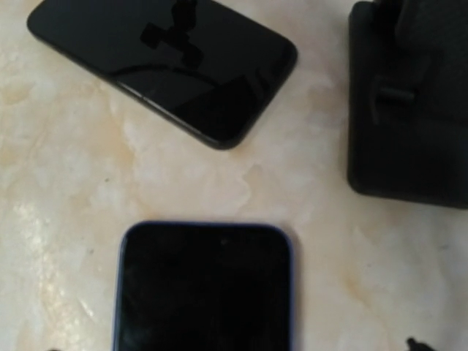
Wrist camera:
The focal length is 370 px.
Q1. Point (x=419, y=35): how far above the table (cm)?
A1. About 6.5 cm.

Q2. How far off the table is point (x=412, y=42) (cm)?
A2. About 6.2 cm.

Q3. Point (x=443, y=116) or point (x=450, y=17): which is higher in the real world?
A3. Point (x=450, y=17).

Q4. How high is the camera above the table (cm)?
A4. About 16.0 cm.

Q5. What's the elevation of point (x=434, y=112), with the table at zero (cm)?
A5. About 3.9 cm.

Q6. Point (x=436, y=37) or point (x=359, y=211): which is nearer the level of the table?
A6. Point (x=359, y=211).

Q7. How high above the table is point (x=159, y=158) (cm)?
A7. About 0.0 cm.

